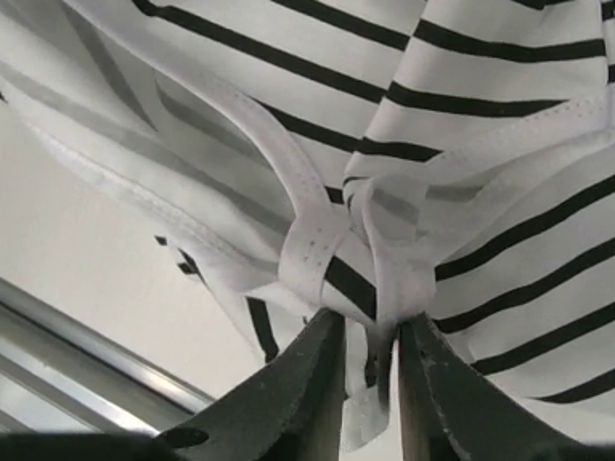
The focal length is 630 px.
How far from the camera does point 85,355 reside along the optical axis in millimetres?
328

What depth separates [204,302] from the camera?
28.8 centimetres

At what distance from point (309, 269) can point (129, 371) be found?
19.4 centimetres

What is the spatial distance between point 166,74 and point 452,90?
3.54 inches

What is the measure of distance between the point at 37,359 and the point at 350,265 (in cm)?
24.7

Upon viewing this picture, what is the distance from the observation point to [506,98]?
7.34 inches

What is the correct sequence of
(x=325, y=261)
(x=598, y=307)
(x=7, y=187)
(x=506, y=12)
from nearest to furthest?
(x=325, y=261)
(x=506, y=12)
(x=598, y=307)
(x=7, y=187)

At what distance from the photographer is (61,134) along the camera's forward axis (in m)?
0.189

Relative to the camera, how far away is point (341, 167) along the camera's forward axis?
20.0 cm

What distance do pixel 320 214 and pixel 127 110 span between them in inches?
2.87

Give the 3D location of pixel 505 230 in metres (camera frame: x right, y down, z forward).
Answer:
(0.067, 0.000, 0.207)

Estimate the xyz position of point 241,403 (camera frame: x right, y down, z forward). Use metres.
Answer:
(-0.009, 0.024, 0.088)

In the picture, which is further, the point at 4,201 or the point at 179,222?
the point at 4,201

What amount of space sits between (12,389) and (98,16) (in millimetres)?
229

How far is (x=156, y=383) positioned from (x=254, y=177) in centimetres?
14.8

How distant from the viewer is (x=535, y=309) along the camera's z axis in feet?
0.668

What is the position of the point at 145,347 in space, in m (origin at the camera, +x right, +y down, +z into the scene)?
(-0.075, 0.055, 0.307)

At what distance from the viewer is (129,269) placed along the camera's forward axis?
0.306 m

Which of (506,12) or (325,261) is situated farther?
(506,12)

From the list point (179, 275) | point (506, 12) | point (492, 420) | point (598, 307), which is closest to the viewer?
point (492, 420)

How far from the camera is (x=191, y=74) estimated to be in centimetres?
20.4

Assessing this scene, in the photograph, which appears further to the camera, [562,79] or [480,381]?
[562,79]

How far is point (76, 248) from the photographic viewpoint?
31.9cm
